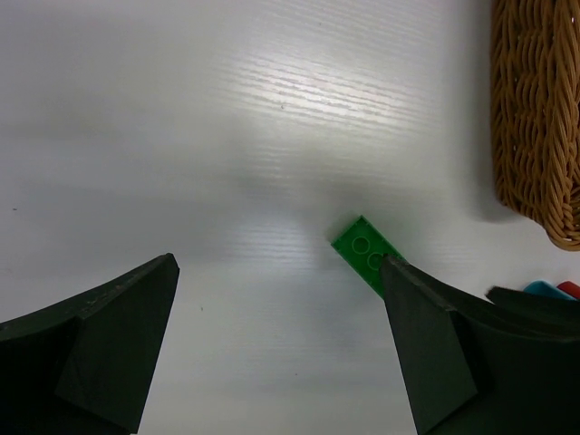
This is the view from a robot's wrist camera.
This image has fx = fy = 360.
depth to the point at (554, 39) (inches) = 7.9
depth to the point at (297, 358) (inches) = 11.7
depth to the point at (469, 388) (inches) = 3.0
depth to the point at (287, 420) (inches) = 12.6
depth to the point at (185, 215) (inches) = 9.1
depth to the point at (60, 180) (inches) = 8.1
